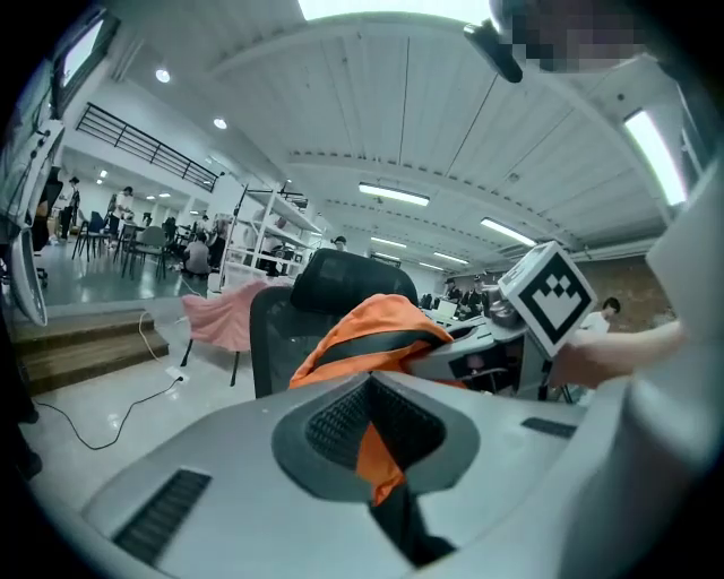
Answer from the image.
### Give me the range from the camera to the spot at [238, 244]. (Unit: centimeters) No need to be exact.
Around 469 cm.

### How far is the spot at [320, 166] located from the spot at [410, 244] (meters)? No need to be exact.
Best guess: 2.74 m.

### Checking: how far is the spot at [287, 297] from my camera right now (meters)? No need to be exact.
Maybe 0.41 m.

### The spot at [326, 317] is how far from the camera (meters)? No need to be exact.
Around 0.45 m.

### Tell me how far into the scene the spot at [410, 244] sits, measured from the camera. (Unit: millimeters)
Maybe 4199 mm.

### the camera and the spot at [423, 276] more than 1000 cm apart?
No.

